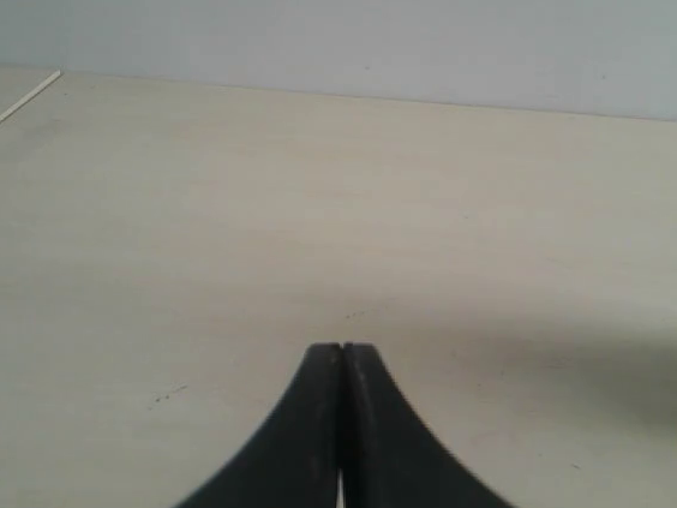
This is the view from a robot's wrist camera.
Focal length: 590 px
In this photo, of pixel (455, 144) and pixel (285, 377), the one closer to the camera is pixel (285, 377).
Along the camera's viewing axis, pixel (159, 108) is 615 millimetres out.
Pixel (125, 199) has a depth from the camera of 478 millimetres.
